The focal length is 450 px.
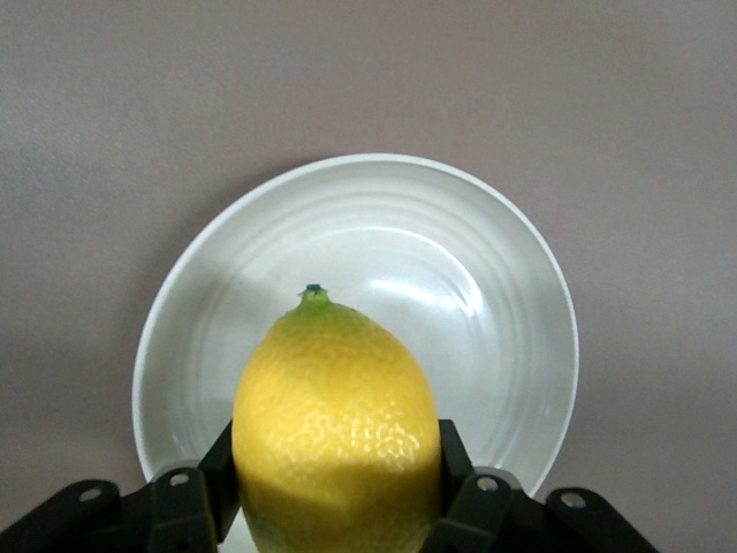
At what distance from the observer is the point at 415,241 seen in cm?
20.5

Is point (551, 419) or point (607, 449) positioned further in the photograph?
point (607, 449)

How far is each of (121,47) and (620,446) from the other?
0.328 meters

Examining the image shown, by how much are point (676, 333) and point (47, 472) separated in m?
0.336

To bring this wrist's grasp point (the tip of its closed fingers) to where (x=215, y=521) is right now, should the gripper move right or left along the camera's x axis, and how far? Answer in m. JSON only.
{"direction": "left", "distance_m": 0.032}

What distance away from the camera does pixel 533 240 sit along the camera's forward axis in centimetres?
20.7

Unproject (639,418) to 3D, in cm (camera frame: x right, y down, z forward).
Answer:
(16.4, 8.4, 27.1)

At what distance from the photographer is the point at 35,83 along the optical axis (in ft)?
0.539

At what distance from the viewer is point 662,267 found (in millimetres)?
263

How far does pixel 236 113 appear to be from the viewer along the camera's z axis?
0.610 feet

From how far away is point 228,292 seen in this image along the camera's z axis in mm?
183

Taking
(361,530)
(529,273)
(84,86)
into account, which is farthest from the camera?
(529,273)

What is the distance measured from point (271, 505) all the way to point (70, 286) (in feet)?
0.413

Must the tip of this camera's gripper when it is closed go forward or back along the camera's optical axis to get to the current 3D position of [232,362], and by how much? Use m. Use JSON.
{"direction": "forward", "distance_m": 0.025}

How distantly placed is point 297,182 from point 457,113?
0.301 ft

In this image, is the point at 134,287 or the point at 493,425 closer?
the point at 134,287

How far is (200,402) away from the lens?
0.186 meters

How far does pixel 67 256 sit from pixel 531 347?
21.0cm

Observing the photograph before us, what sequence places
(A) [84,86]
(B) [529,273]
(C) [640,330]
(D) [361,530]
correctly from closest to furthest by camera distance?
(D) [361,530], (A) [84,86], (B) [529,273], (C) [640,330]

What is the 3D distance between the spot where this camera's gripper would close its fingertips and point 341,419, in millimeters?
61

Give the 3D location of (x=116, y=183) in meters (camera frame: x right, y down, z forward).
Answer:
(-0.101, -0.039, 0.176)

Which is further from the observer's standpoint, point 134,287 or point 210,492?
point 134,287

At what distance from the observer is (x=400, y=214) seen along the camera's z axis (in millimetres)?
199

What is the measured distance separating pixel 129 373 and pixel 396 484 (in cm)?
13.2

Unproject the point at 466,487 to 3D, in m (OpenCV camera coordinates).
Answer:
(0.024, 0.051, 0.111)

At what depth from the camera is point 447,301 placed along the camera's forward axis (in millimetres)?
215

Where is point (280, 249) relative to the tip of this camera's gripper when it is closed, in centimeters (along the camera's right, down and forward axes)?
(-2.8, -7.6, 2.3)
